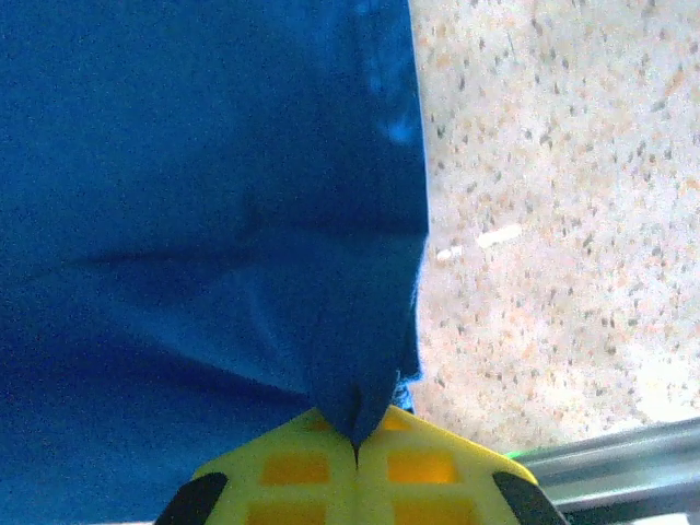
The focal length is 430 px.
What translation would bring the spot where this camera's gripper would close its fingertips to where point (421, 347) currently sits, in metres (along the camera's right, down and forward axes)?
(0.030, 0.001, 0.099)

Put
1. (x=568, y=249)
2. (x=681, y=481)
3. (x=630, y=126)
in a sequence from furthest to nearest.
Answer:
1. (x=681, y=481)
2. (x=568, y=249)
3. (x=630, y=126)

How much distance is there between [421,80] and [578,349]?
0.13 m

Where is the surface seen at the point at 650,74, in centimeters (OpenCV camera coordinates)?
(9.8, -6.3, 13.8)

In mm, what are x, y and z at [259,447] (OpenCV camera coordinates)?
(-15, 30, 71)

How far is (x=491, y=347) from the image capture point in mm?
190

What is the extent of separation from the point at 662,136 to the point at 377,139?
9.8 centimetres

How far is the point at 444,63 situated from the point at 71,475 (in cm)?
24.8

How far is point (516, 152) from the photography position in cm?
15.2

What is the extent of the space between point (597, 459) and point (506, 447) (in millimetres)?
48

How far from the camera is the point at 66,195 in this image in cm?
16.4

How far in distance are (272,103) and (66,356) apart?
5.71 inches

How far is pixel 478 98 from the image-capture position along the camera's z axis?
0.474 ft

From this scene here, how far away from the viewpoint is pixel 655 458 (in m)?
0.22

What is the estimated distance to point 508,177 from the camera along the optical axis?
0.16 meters

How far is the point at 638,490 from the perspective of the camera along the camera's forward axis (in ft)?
0.74

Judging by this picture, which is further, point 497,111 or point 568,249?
point 568,249

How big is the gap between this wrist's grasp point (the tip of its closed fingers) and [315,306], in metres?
0.07

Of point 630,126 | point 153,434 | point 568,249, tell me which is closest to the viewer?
point 630,126

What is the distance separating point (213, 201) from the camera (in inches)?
6.37

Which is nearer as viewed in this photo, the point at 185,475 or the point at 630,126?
the point at 630,126

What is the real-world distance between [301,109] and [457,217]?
7.0 centimetres

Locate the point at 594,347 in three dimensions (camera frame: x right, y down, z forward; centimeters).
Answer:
(10.7, 3.5, 18.7)

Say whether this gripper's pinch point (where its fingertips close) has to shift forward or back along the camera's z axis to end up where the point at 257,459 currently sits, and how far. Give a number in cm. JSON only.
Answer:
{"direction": "back", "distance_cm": 2.5}

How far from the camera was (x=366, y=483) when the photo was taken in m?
0.06

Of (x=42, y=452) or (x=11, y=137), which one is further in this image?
(x=42, y=452)

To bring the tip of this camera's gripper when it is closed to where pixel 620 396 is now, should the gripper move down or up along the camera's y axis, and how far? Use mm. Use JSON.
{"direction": "down", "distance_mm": 26}
